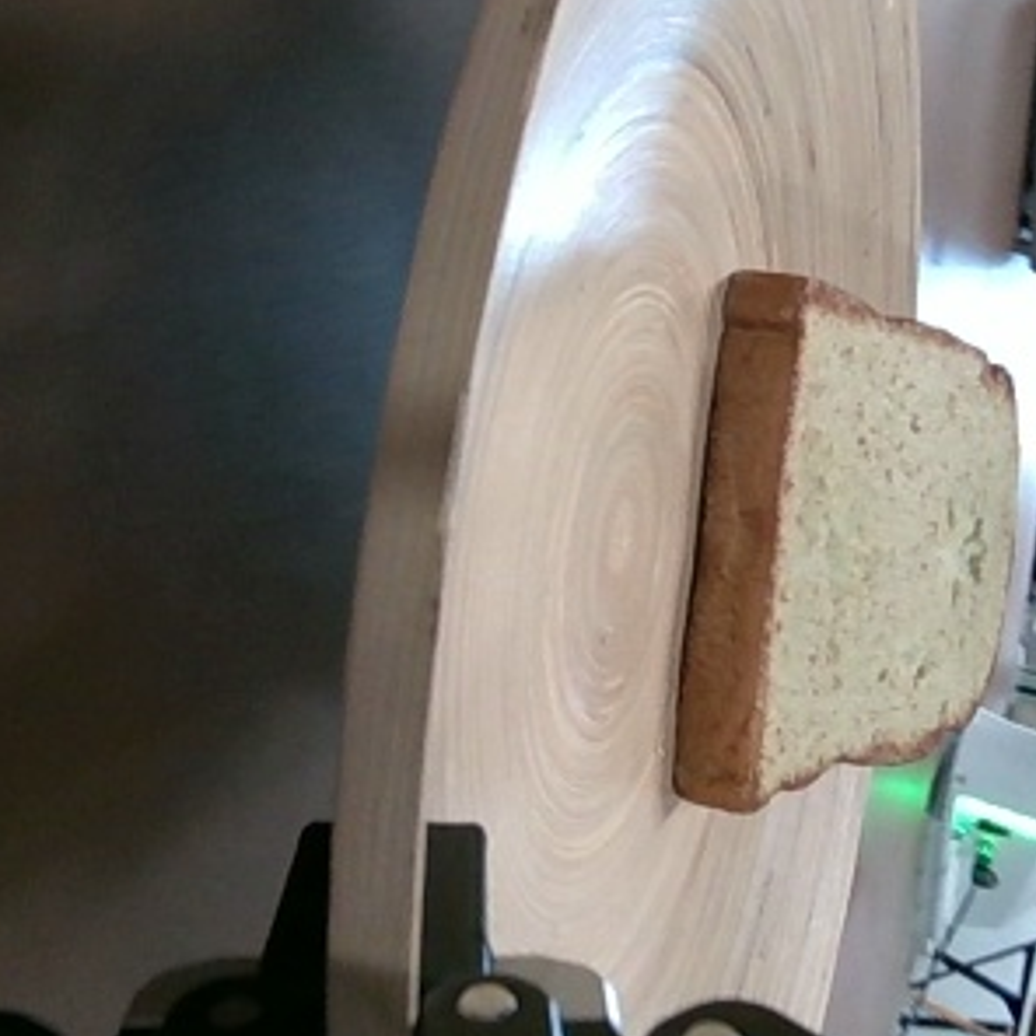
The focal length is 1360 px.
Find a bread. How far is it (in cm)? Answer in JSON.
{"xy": [855, 540], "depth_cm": 29.2}
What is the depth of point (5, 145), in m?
0.172
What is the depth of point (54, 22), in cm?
17.7
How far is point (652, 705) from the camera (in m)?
0.260
